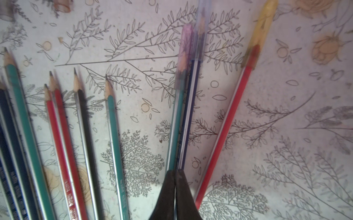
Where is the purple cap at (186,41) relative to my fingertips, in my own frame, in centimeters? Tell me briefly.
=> I'd say 0.9 centimeters to the right, 8.8 centimeters up and 5.1 centimeters forward.
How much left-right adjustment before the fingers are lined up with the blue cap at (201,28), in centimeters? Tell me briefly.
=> Best guess: 2.1 centimeters to the right.
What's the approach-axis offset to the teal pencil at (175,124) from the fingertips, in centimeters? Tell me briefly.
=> Around 2.5 centimeters forward.
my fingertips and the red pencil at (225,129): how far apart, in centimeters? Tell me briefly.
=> 5.4 centimeters, roughly.
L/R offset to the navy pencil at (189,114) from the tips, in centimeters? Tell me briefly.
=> 1.1 centimeters to the right or so.
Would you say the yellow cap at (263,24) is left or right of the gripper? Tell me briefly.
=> Right.
